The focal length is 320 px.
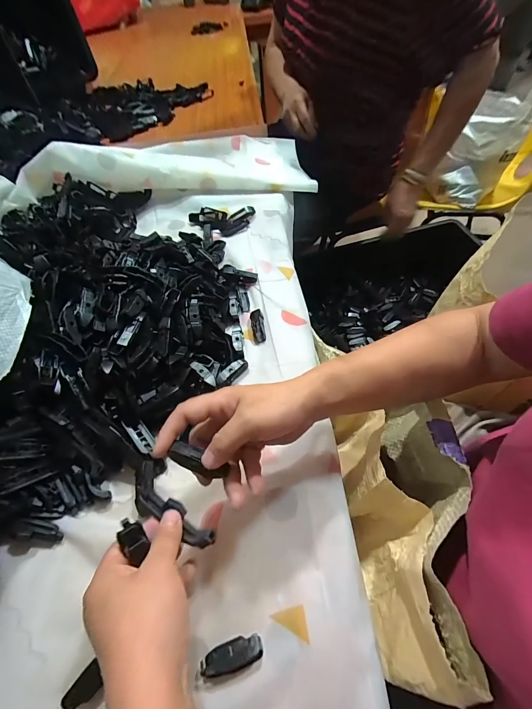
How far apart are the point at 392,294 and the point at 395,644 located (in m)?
0.849

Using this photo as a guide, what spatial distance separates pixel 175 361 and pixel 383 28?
2.324ft

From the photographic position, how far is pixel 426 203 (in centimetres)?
100.7

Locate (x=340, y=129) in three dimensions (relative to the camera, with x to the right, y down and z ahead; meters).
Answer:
(0.191, -0.572, 0.815)

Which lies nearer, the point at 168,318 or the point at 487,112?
the point at 168,318

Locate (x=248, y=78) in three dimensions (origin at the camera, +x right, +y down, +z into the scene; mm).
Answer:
(-56, -885, 1026)

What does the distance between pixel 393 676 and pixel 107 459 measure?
0.330 meters

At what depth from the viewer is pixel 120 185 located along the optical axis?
1.960 ft

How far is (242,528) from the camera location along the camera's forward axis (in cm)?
31.4

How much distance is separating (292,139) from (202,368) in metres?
0.630

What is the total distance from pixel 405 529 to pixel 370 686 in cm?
12.5

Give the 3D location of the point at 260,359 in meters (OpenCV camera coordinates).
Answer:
(-0.008, 0.007, 0.429)

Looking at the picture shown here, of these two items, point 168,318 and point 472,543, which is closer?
point 472,543

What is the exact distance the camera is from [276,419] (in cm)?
25.3

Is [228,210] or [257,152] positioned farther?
[257,152]

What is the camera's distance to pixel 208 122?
89.8cm

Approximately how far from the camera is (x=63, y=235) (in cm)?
52.6

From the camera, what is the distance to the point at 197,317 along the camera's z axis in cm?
41.6

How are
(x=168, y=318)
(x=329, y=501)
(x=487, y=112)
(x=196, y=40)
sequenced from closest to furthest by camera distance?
(x=329, y=501)
(x=168, y=318)
(x=487, y=112)
(x=196, y=40)

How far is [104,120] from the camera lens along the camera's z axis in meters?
0.851

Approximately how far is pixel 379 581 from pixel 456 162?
111.5 centimetres

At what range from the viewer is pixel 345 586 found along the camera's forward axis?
0.290 meters

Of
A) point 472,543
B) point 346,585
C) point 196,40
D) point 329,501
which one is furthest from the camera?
point 196,40
